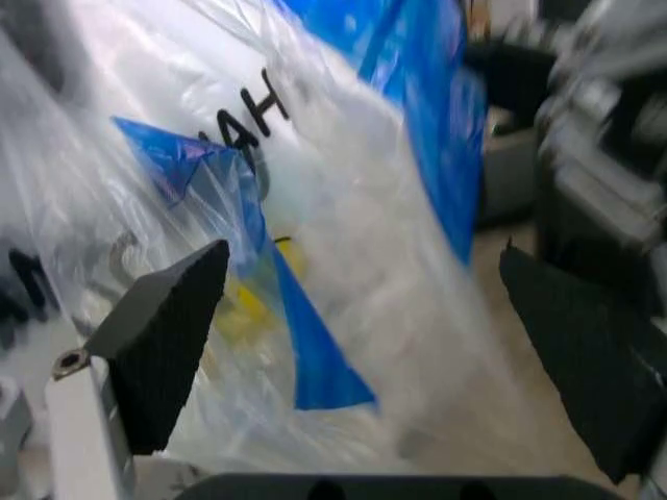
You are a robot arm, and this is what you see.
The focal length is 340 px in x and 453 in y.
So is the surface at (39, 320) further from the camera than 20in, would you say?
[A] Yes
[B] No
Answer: B
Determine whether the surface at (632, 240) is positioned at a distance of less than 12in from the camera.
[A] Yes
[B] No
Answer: A
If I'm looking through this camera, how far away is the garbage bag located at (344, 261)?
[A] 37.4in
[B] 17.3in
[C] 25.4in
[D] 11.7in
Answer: D
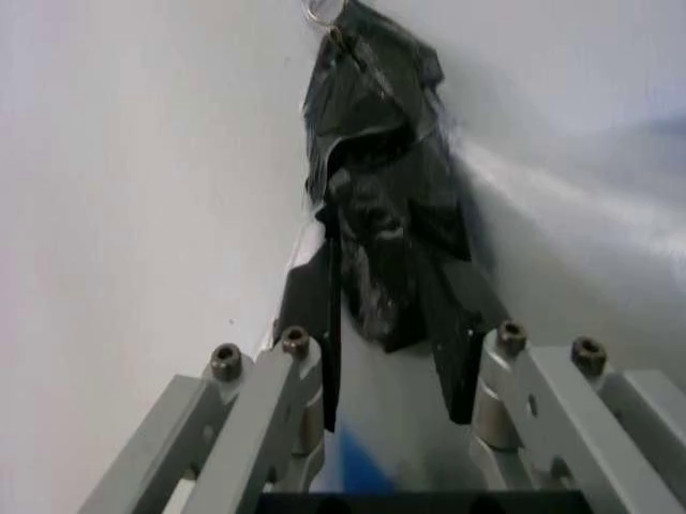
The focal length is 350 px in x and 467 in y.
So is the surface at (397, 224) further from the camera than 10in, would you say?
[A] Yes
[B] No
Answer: B
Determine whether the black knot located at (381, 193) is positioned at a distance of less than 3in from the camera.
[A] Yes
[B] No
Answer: B
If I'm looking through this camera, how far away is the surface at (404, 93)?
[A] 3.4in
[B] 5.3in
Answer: B
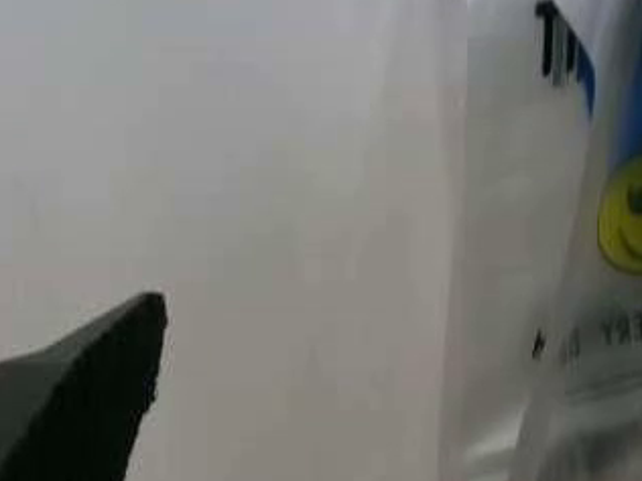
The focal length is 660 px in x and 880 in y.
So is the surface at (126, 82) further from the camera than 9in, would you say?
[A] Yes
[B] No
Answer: A
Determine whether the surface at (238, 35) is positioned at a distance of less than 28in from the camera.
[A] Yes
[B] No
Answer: A
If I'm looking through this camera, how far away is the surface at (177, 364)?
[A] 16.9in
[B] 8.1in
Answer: A
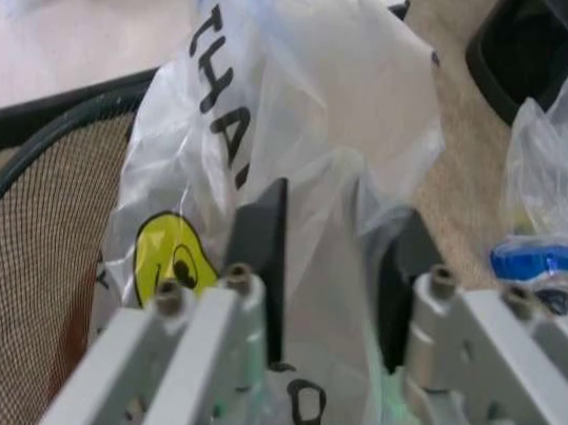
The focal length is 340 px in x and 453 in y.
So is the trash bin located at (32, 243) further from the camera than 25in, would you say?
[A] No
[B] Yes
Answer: A
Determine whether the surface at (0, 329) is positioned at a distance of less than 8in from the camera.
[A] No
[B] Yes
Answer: A
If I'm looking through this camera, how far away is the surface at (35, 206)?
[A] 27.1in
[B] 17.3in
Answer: B
